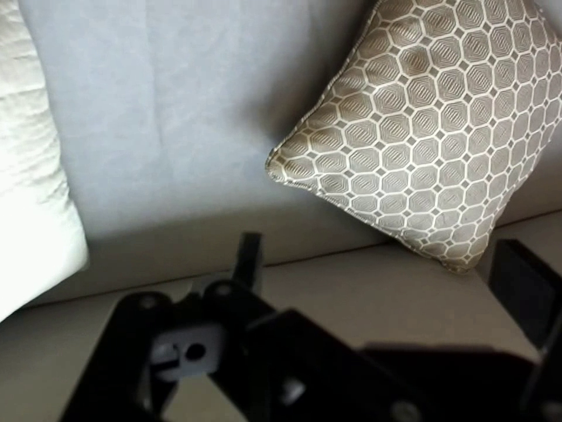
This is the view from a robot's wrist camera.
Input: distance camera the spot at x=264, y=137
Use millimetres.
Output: About 713 millimeters
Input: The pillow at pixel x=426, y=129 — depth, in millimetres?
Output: About 622 millimeters
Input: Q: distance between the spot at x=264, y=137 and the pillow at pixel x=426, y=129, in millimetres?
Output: About 256 millimeters
